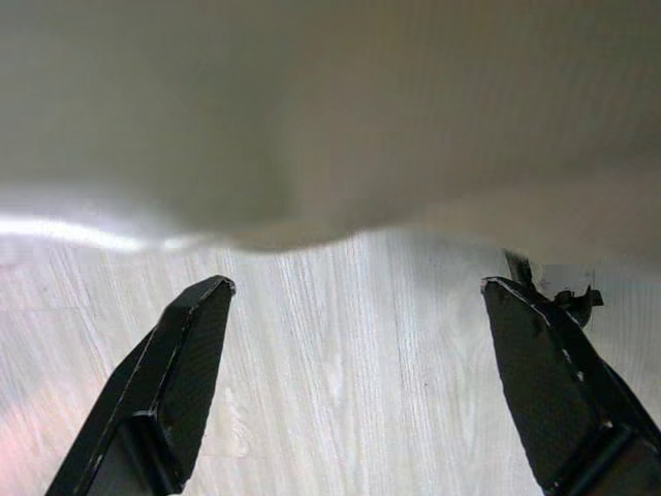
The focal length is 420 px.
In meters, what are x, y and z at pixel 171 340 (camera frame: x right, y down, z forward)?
(-0.030, 0.017, 0.077)

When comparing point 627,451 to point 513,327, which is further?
point 513,327

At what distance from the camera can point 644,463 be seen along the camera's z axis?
0.212ft

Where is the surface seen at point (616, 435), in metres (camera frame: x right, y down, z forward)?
(0.043, 0.029, 0.064)

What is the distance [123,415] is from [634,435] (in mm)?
77

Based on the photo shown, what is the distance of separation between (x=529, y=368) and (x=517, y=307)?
1.3 cm

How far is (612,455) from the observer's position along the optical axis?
0.065m

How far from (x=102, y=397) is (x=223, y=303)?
39mm

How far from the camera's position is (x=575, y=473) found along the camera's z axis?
2.78 inches

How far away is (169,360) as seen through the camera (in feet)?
0.240

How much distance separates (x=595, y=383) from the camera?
7.0cm

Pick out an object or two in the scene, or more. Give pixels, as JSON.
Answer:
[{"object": "floor", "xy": [342, 361]}]

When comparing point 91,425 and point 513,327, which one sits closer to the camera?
point 91,425

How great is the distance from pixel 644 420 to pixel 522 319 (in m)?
0.029

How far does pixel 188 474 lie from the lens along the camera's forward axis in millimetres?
78

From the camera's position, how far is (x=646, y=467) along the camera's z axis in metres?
0.065

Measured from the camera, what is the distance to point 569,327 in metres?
0.080
